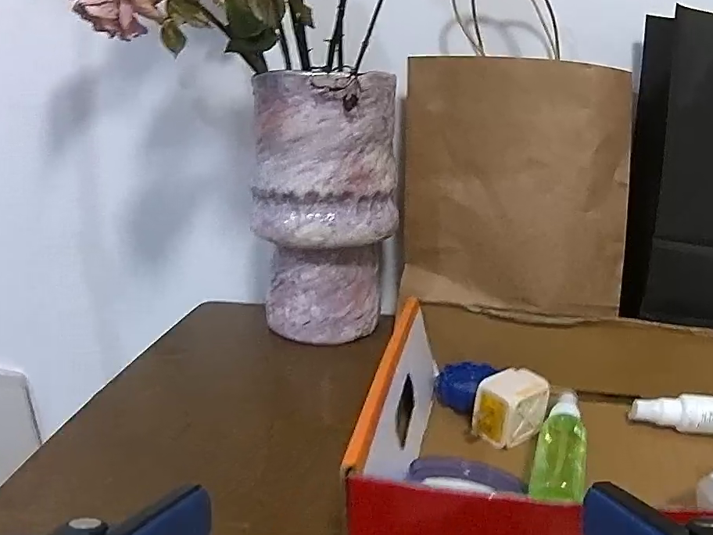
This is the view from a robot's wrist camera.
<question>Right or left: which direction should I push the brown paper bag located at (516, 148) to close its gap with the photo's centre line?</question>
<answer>left</answer>
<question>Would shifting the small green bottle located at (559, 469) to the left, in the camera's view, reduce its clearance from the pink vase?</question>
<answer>yes</answer>
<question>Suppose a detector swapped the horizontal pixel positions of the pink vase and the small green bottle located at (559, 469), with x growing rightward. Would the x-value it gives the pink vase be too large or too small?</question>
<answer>too large</answer>
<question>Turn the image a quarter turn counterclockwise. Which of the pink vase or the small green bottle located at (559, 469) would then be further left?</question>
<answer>the pink vase</answer>
